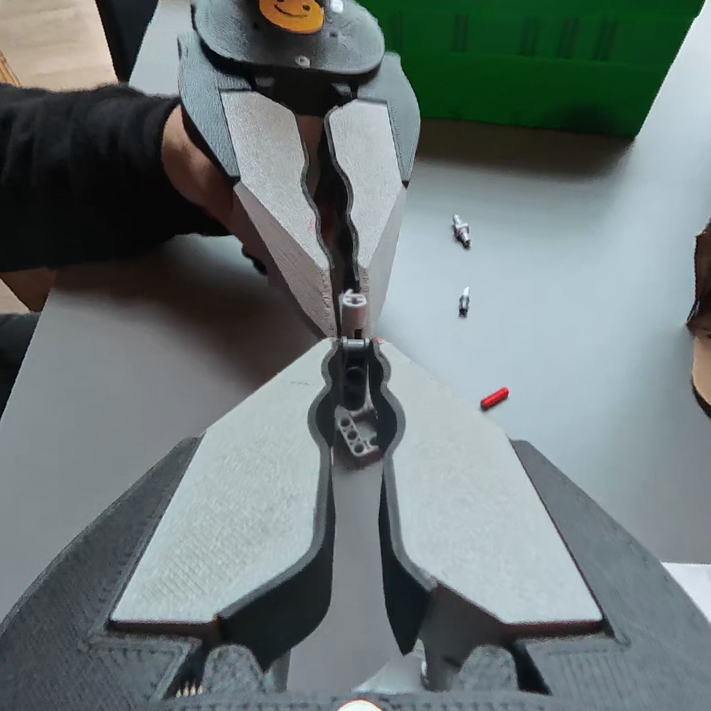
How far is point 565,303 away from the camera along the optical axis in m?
0.283

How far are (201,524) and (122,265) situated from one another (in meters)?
0.313

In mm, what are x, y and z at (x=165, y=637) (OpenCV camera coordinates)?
(-24, 36, 61)

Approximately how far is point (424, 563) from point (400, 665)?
5.55 inches

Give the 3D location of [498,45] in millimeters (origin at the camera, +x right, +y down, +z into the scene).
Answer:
(98, -209, 354)

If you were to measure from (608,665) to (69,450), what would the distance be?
26.7 centimetres

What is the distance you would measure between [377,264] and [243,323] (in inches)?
5.87

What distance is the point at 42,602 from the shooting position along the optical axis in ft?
0.209

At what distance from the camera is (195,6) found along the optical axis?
0.652 feet

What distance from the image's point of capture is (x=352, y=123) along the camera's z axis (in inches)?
7.68

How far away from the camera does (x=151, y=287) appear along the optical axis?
32.7 centimetres

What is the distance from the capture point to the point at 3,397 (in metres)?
0.346

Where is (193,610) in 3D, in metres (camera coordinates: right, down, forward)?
(-0.021, 0.034, 0.063)

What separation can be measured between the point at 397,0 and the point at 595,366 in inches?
10.99

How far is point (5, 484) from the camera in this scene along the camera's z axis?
9.71 inches

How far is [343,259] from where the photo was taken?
177 millimetres

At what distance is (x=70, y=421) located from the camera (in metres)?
0.266
